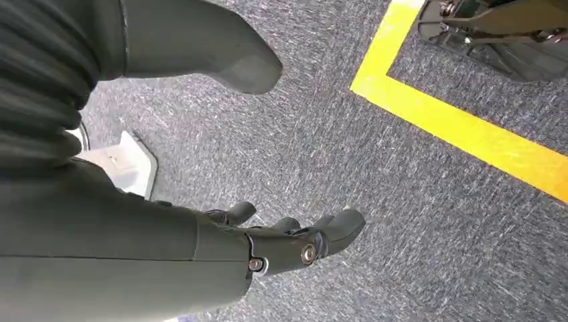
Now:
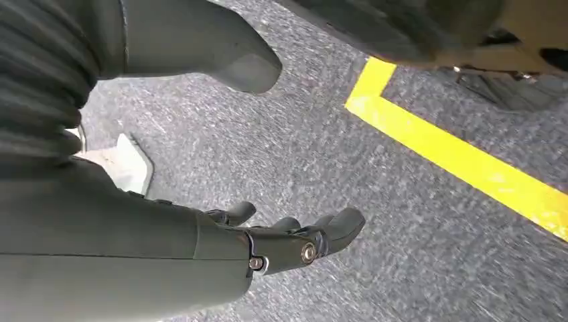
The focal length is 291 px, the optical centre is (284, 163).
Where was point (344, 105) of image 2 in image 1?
[349, 87]
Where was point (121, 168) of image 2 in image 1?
[126, 164]
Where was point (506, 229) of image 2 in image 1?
[523, 204]
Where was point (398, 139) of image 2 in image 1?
[407, 119]
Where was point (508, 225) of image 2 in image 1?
[525, 201]
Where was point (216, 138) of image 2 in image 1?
[219, 129]
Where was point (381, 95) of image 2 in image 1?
[387, 74]
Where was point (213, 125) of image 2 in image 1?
[215, 116]
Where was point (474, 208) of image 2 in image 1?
[489, 186]
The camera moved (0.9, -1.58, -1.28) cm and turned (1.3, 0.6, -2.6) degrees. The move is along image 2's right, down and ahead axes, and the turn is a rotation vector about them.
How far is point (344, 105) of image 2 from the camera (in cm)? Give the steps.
Match in image 1: (349, 87)
Lens distortion: small
With the camera's turn undone = (349, 87) rotated by (-1.3, -0.6, 2.6) degrees = (349, 97)
Parallax in y = 97 - 105 = -8 px, too small to triangulate
Depth by eye ≈ 66.9 cm
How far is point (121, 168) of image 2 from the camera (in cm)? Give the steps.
Match in image 1: (126, 164)
Lens distortion: small
With the camera's turn undone = (126, 164) rotated by (-1.3, -0.6, 2.6) degrees = (122, 163)
Parallax in y = 163 - 168 = -5 px, too small to triangulate
Depth by eye ≈ 118.7 cm
